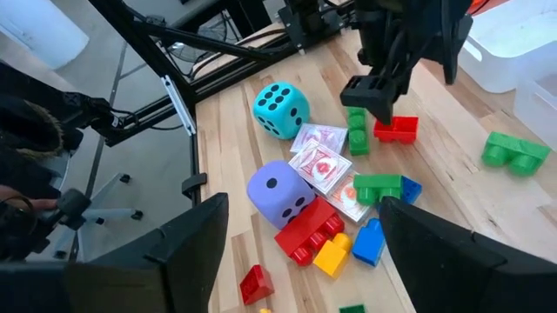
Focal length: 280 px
> How wide should I open the fingers to get around the lime eight-stud brick near (509, 150)?
[A] 4.8 in [B] 1.6 in [C] 2.8 in [D] 1.0 in
[B]
> The teal die: how wide?
[A] 2.1 in [B] 3.8 in
[B]
> Identify the one closer to the camera: the teal die or the lime eight-stud brick near (509, 150).
[A] the teal die [B] the lime eight-stud brick
[B]
